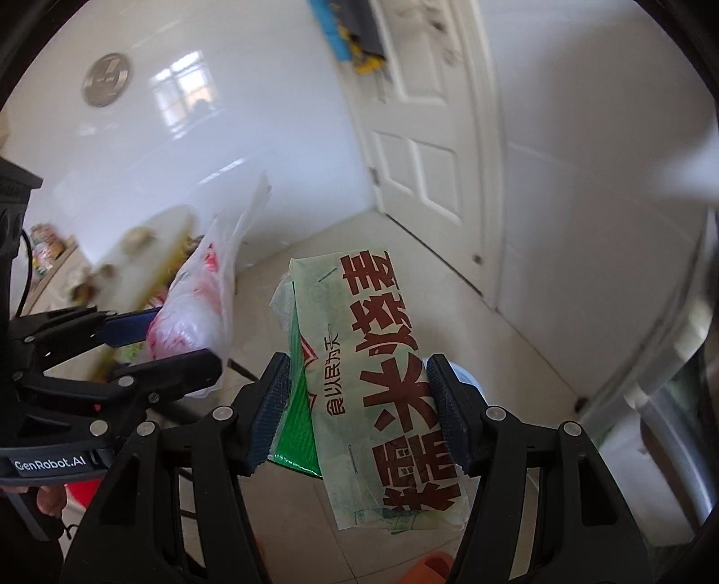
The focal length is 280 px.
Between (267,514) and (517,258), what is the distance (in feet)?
3.491

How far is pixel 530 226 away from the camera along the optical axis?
1.901ft

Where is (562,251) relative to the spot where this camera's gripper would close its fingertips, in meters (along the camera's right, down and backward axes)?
(0.468, -0.122, -0.374)

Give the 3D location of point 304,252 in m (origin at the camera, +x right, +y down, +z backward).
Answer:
(-0.298, -0.209, -1.538)

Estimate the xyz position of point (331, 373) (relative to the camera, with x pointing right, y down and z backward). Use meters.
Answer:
(-0.011, 0.036, -0.115)

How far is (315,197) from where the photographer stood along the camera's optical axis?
59.18 inches

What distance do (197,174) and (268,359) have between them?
0.982 m

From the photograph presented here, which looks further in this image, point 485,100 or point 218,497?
point 485,100

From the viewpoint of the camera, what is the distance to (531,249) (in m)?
0.614

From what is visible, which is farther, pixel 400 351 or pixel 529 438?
pixel 400 351

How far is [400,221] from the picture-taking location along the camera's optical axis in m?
1.431

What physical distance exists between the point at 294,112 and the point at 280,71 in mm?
246

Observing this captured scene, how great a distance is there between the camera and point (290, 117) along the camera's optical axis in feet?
3.889

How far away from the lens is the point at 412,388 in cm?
10.3

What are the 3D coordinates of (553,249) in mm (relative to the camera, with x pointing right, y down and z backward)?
(464, -95, -533)

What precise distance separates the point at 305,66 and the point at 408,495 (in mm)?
1553

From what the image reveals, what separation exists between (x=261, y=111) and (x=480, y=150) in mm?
1069

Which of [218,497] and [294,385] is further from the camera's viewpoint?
[294,385]

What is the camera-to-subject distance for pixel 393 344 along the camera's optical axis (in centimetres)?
11.8

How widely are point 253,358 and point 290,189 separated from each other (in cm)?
90.2

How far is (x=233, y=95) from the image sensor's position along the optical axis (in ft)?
3.295

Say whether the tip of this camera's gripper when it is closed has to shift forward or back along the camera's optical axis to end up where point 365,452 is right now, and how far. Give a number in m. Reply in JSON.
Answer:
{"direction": "back", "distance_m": 0.035}

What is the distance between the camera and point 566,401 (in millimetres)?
607

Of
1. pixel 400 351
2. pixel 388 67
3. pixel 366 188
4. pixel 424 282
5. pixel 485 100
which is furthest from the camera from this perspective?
pixel 366 188

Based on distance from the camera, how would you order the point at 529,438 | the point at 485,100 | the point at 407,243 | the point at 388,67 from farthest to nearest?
1. the point at 407,243
2. the point at 388,67
3. the point at 485,100
4. the point at 529,438

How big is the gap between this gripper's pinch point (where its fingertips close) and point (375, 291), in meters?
0.038

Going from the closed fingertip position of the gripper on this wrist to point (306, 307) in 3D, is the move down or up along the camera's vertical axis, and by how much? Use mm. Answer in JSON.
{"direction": "up", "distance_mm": 27}
